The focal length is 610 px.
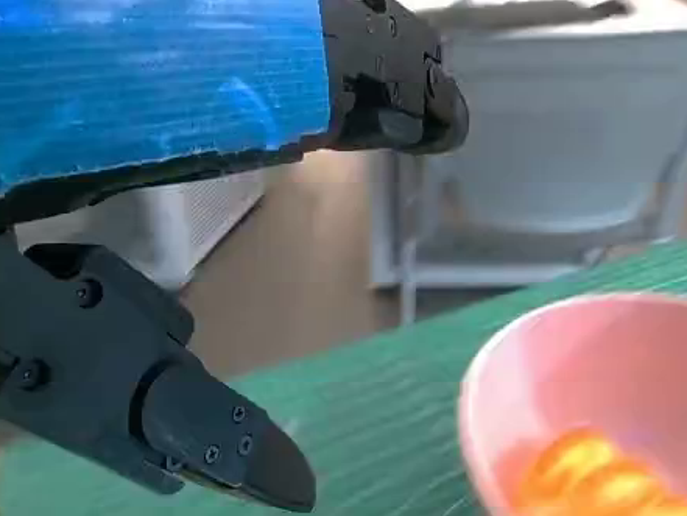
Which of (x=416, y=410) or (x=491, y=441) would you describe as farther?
(x=416, y=410)

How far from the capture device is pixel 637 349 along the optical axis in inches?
12.77

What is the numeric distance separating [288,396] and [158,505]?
0.106 m

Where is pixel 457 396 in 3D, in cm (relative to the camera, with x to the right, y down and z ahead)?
(7.3, 8.9, 39.8)

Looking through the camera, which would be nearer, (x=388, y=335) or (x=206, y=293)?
(x=388, y=335)

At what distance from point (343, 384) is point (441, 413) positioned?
0.068 m

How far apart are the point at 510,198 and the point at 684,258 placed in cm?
52.5

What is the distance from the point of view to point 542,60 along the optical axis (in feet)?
3.010

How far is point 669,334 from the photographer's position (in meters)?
0.319

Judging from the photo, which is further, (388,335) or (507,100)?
(507,100)

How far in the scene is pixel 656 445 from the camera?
1.058ft

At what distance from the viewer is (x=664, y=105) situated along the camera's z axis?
3.093ft

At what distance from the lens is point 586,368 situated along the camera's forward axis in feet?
1.072

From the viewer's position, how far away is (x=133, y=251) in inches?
64.15

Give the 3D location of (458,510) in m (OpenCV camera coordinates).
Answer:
(0.060, 0.132, 0.325)

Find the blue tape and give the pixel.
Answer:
[112,31]

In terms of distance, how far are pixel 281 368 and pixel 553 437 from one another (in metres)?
0.186

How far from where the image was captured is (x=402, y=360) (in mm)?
430
